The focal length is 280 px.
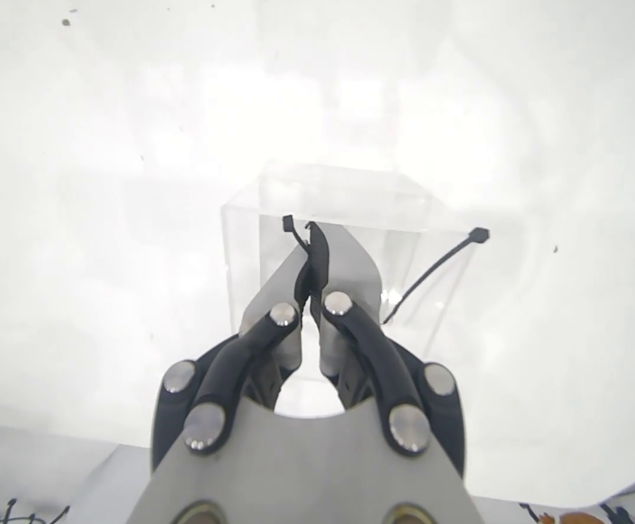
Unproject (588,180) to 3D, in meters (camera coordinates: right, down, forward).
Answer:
(0.124, -0.038, 0.118)

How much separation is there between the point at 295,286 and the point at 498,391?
20.7 centimetres

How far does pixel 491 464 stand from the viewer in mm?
263

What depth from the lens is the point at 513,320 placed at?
167 mm

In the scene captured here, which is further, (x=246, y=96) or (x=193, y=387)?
(x=246, y=96)

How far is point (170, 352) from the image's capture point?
207 millimetres

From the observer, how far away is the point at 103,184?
13.4cm

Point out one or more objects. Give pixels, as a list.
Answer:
- black plastic zip tie (289, 224)
- small clear acrylic box (348, 194)

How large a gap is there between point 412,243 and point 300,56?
0.331 ft

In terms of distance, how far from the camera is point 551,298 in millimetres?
156

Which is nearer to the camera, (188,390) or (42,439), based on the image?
(188,390)

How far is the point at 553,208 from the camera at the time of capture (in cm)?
12.7

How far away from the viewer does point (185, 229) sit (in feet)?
0.480

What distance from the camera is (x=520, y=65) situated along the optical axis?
3.76 inches

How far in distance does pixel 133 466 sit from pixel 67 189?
52.5 centimetres

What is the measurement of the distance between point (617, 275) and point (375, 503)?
178mm

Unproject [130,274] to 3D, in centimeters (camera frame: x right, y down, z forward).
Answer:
(-11.7, 0.7, 16.8)

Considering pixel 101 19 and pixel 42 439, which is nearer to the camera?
pixel 101 19
